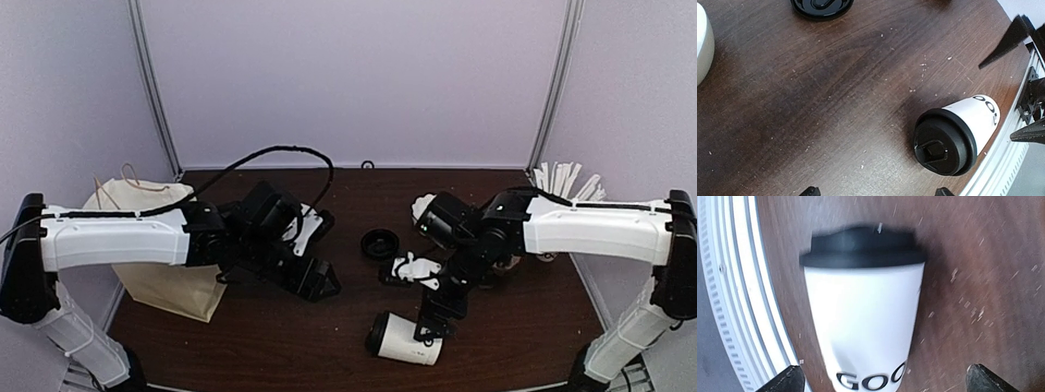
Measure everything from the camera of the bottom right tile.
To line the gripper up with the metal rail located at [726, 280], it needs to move 8.1 in left.
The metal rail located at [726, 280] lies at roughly 8.1 in from the camera.
